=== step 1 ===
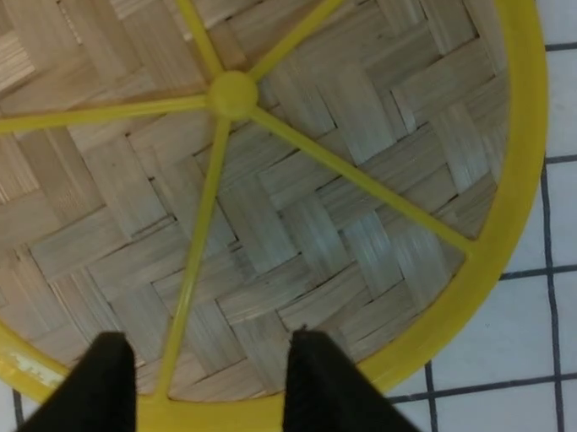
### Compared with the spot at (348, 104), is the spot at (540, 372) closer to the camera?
nope

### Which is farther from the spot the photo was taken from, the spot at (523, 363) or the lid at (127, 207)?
the spot at (523, 363)

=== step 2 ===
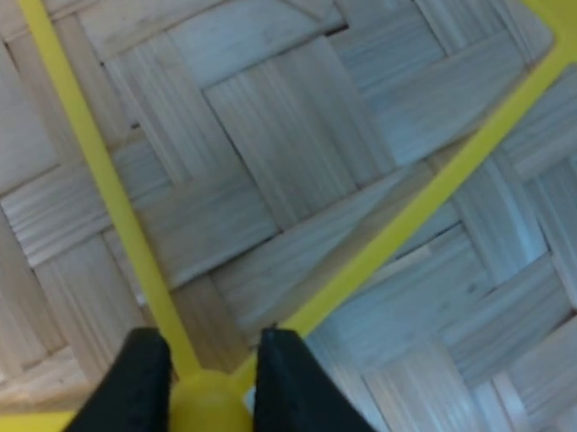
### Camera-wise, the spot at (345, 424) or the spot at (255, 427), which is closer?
the spot at (345, 424)

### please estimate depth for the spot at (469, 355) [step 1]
approximately 0.281 meters

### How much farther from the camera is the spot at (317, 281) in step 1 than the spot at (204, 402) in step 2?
0.128 meters

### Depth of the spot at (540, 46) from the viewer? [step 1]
approximately 0.260 meters

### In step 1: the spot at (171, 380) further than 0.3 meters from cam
nope

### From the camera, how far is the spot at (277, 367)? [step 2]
approximately 0.102 meters

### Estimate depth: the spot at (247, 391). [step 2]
approximately 0.114 meters

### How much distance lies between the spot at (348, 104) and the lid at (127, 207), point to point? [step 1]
approximately 0.073 meters

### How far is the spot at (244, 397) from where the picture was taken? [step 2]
approximately 0.113 meters

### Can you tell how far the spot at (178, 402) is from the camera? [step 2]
approximately 0.109 meters

